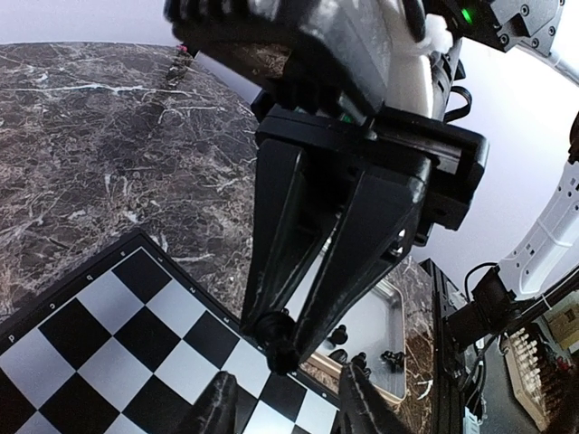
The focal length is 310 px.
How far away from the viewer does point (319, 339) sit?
4.35 inches

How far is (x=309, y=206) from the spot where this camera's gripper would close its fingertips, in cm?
7.3

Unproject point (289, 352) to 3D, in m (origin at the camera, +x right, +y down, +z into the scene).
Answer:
(0.002, 0.046, 0.099)

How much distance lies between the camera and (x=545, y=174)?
48.8cm

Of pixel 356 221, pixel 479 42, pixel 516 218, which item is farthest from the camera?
pixel 516 218

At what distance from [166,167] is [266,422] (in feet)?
0.82

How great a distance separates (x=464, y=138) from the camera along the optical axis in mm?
94

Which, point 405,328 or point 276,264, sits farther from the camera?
point 405,328

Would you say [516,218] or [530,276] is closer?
[530,276]

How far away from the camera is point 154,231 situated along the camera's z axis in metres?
0.24

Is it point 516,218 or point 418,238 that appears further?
point 516,218

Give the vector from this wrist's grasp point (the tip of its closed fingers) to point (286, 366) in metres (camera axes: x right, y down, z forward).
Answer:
(-0.001, -0.004, 0.004)

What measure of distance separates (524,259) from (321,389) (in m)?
0.31

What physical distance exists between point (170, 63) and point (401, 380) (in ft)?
1.93

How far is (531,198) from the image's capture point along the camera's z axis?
51.5 cm

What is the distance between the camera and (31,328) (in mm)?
120

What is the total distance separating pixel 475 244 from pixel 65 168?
719mm

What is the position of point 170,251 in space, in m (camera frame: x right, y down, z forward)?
(-0.090, 0.027, 0.240)

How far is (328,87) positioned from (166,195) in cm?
24.7

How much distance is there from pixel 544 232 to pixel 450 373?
0.750ft

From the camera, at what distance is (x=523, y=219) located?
53.6cm

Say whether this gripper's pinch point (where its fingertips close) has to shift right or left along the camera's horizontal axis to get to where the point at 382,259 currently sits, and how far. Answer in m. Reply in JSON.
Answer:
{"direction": "right", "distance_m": 0.040}

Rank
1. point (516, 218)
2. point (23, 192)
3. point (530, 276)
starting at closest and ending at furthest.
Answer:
1. point (23, 192)
2. point (530, 276)
3. point (516, 218)

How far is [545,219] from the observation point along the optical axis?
28.8cm

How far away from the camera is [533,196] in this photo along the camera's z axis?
513 mm

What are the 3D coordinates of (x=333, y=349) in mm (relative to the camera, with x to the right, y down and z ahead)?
(49, 124, 274)

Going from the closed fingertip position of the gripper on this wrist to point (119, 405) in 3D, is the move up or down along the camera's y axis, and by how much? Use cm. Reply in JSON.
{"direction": "down", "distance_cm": 4.4}
